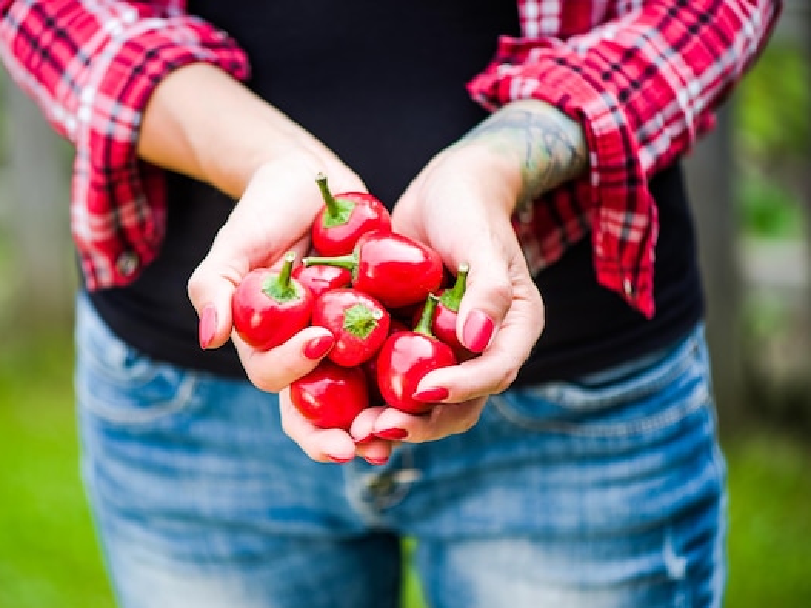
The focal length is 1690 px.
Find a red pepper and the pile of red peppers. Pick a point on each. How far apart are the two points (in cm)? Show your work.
Red pepper: at (390, 268), depth ≈ 94.4 cm
Pile of red peppers: at (356, 310), depth ≈ 93.1 cm
Difference across the image ≈ 3.0 cm
Depth difference = 94.4 - 93.1 = 1.3 cm
Distance = √(difference across the image² + depth difference²) = √(3.0² + 1.3²) = 3.3 cm
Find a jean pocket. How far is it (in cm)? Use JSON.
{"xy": [617, 396], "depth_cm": 104.0}
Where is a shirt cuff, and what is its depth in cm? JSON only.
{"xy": [607, 159], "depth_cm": 99.9}
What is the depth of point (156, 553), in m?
1.124
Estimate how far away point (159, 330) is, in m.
1.088
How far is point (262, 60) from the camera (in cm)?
106.5
